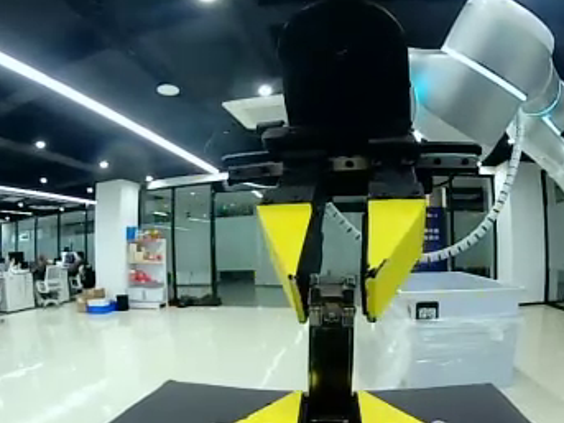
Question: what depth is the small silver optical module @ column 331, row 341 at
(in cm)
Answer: 10.3 centimeters

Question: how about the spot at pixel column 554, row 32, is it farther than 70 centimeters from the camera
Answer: Yes

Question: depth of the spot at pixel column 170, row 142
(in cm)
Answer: 433.1 centimeters

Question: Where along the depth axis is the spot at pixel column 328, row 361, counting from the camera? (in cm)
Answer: 10.1 centimeters

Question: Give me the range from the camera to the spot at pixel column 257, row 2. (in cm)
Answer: 221.5 centimeters

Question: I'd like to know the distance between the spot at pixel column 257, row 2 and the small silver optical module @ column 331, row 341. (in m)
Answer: 2.650 meters

